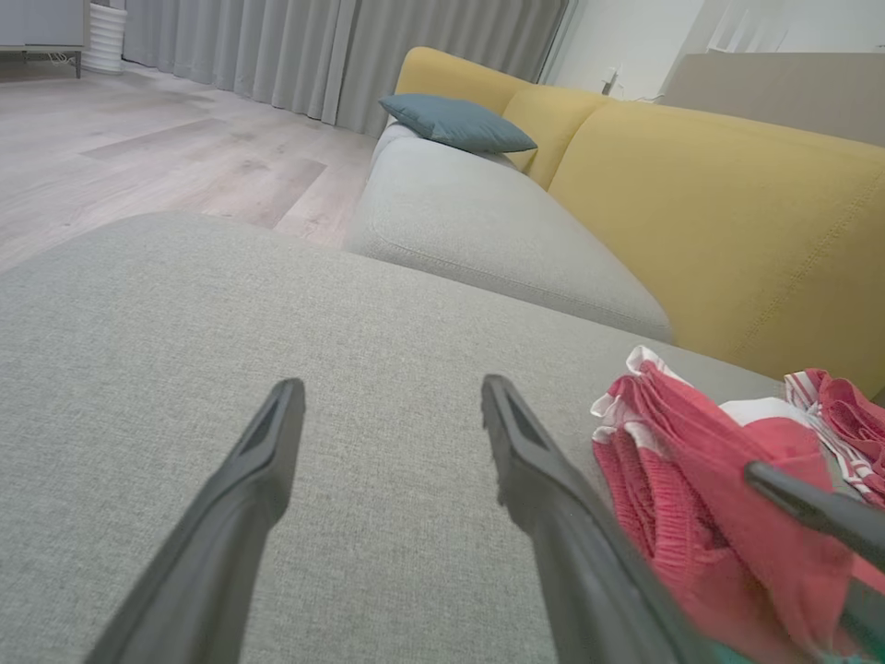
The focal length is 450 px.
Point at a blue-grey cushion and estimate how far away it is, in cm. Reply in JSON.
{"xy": [459, 123], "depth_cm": 163.1}
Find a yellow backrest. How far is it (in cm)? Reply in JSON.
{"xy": [767, 230], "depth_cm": 66.9}
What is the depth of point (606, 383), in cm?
37.7
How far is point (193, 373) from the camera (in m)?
0.262
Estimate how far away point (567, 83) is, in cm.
266.2
